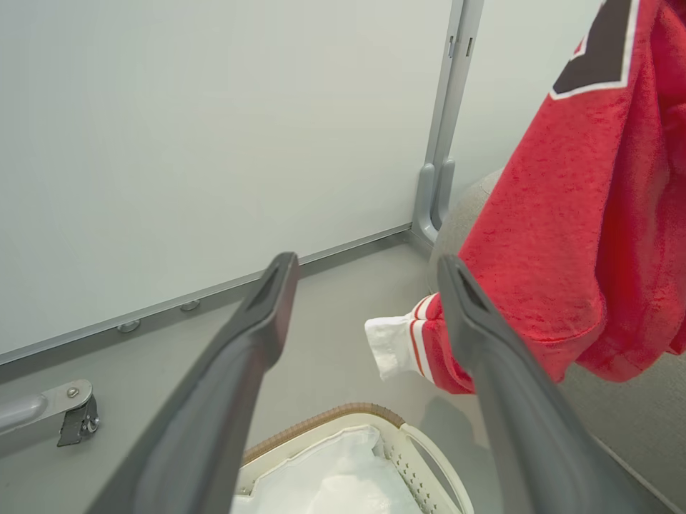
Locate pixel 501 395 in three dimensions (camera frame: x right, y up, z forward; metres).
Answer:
(0.031, -0.027, 0.066)

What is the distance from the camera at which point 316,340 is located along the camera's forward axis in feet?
2.27

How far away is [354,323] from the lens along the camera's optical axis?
0.73m

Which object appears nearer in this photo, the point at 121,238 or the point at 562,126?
the point at 562,126

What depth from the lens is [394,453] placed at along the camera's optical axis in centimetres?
43.0

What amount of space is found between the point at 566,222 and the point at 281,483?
42.5 cm

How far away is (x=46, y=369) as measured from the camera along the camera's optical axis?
0.62 metres

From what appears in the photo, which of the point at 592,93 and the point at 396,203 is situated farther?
the point at 396,203

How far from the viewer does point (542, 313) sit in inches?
5.99

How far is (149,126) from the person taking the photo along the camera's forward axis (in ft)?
1.57

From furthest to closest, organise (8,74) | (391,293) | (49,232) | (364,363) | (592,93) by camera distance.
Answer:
(391,293) → (364,363) → (49,232) → (8,74) → (592,93)

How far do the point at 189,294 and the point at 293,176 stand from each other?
0.976ft

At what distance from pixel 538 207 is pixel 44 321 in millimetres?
699

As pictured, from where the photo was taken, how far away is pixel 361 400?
0.60 m

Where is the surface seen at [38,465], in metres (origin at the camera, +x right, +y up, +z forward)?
(-0.438, -0.302, 0.498)

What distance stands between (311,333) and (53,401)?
412mm

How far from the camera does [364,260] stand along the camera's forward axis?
891mm
